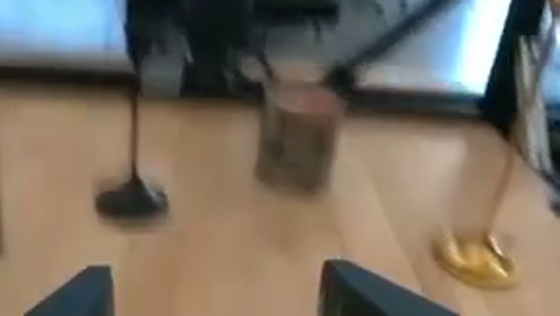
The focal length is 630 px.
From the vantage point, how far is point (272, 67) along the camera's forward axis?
2.885ft

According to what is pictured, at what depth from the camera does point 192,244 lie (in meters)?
0.522

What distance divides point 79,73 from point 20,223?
337 millimetres

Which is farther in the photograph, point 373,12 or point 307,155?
point 373,12

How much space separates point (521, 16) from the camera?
2.609 feet

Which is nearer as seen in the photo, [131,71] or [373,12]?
[131,71]

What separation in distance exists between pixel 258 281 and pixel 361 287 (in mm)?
403

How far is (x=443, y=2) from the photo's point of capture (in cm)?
77.6

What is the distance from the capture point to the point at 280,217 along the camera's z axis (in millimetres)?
581

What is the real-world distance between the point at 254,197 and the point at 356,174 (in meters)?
0.127

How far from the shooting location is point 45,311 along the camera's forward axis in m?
0.080

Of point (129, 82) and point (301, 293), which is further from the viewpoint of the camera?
point (129, 82)

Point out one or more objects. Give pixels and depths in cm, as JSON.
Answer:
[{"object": "black holder", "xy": [131, 188], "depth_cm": 56.9}]

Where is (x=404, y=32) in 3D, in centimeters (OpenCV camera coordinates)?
(14.1, -14.7, 78.9)

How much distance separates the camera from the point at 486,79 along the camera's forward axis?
84.9cm

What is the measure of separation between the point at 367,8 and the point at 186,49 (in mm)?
467

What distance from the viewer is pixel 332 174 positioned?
67.1 cm

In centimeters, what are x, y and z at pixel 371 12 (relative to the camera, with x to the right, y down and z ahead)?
(15.3, -25.4, 116.5)
